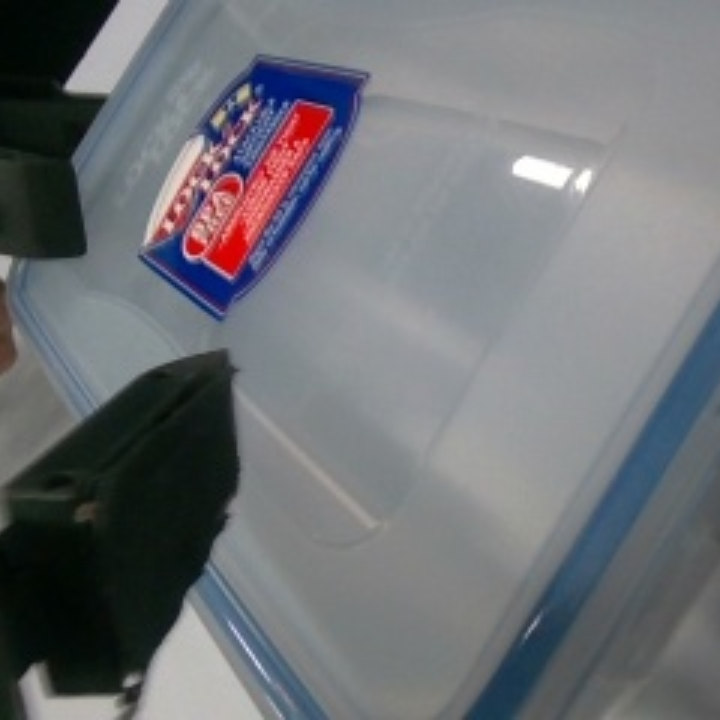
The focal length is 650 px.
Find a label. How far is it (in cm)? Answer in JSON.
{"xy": [259, 154], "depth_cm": 13.0}
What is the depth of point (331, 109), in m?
0.123
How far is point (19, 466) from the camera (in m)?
0.286
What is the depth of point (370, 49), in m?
0.126
